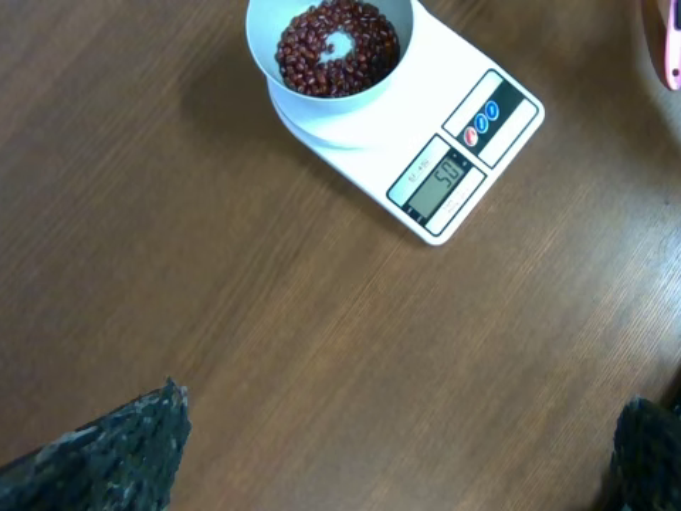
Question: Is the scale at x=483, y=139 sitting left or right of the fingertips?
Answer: Right for the scale at x=483, y=139.

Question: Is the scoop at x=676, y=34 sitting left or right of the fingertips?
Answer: Right for the scoop at x=676, y=34.

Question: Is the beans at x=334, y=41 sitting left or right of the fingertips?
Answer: Left for the beans at x=334, y=41.

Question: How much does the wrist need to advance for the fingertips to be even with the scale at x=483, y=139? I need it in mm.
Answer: 316 millimeters from the fingertips.

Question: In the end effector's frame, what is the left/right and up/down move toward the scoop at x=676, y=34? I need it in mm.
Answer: You'd move 233 millimeters right and 70 millimeters up.

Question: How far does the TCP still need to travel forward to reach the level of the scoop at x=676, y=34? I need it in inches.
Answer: Roughly 14.7 inches ahead of the tips.

